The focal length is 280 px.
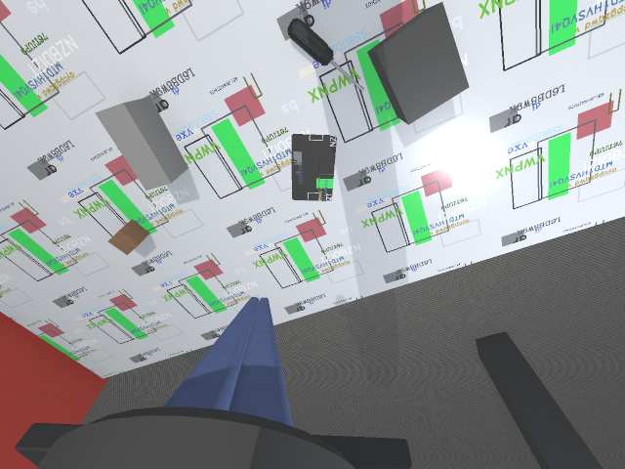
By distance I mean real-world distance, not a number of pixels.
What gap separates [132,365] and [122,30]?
600mm

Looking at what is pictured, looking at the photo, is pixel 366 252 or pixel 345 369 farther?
pixel 345 369

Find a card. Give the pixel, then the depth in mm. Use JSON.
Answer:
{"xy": [312, 166], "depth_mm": 346}

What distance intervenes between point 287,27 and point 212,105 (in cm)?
11.2

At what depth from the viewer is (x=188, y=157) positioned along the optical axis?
34.2cm

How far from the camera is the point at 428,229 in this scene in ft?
1.30

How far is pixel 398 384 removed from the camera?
1.83m

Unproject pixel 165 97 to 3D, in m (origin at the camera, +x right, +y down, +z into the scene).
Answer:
(-0.163, -0.152, 0.305)

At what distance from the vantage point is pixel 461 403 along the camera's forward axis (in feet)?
6.42

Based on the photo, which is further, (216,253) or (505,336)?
(505,336)

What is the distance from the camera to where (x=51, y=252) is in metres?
0.42

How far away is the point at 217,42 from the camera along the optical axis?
27.8 cm

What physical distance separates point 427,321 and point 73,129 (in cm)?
160.0

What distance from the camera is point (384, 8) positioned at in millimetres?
264

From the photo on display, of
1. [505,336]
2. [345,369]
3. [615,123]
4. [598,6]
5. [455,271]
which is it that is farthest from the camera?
[345,369]

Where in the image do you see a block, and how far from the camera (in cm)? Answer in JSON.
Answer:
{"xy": [420, 64], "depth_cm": 25.0}

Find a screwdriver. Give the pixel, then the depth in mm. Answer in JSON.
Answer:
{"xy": [314, 46], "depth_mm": 266}

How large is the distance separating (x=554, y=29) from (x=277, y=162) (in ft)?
1.03

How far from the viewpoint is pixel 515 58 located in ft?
0.94

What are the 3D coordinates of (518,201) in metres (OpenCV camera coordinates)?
(0.279, -0.044, 0.373)
